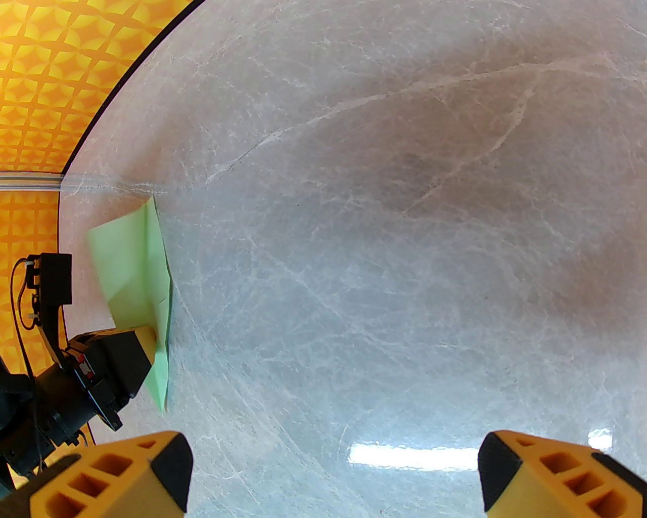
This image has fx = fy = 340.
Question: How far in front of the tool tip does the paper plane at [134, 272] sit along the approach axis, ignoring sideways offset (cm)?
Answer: 20.0

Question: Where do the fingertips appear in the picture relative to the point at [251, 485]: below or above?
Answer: above

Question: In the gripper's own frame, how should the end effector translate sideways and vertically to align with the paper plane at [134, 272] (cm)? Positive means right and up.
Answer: (-19.1, -4.0)

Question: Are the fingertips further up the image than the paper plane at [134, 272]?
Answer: no

